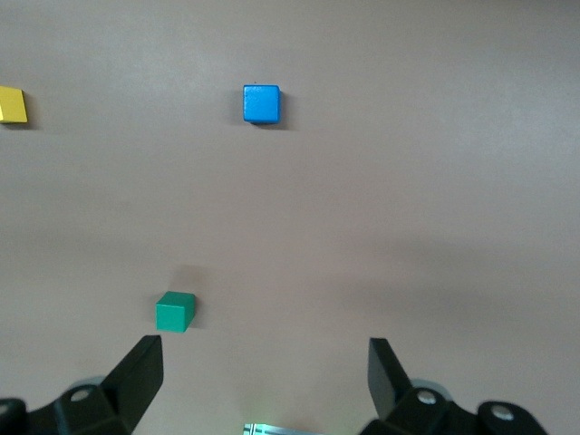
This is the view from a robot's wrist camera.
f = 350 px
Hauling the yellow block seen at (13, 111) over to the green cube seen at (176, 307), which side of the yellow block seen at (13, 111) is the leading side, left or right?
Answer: Right
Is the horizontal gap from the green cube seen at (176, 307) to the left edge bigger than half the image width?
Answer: No
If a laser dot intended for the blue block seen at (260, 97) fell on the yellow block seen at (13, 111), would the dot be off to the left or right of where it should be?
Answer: Left
